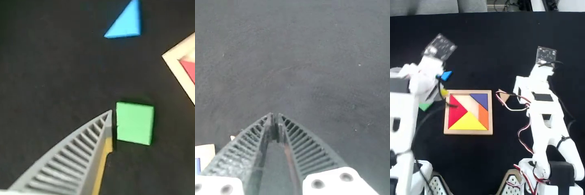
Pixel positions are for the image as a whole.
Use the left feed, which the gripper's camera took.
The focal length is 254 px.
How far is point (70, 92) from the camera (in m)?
0.27
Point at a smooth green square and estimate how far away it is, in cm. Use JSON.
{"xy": [135, 124], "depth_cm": 23.7}
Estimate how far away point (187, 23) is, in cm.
23.1
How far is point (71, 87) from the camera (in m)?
0.27
